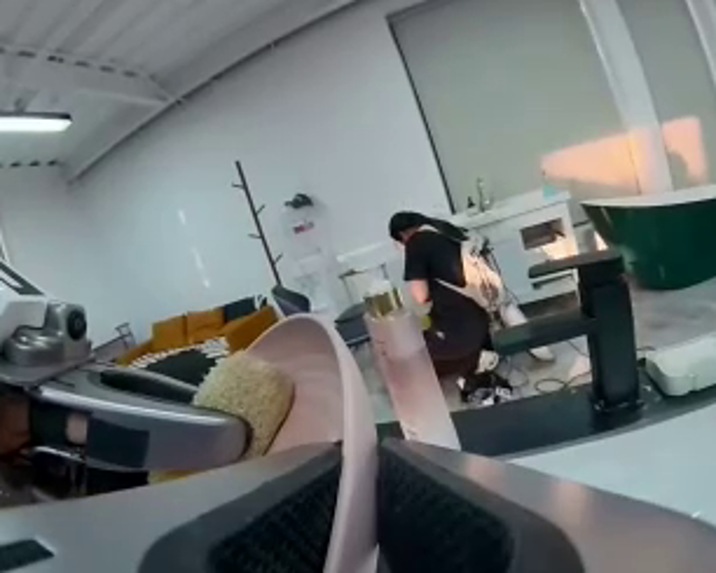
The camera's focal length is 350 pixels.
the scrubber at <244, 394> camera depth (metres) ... 0.18
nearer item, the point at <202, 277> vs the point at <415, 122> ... point at <415, 122>
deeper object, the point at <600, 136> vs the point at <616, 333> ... point at <600, 136>
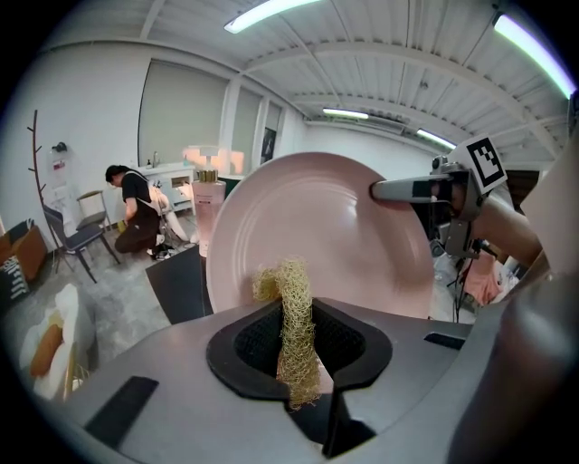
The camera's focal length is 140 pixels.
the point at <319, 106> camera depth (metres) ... 3.18
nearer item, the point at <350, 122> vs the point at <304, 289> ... point at <304, 289>
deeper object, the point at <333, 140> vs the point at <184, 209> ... point at <333, 140>
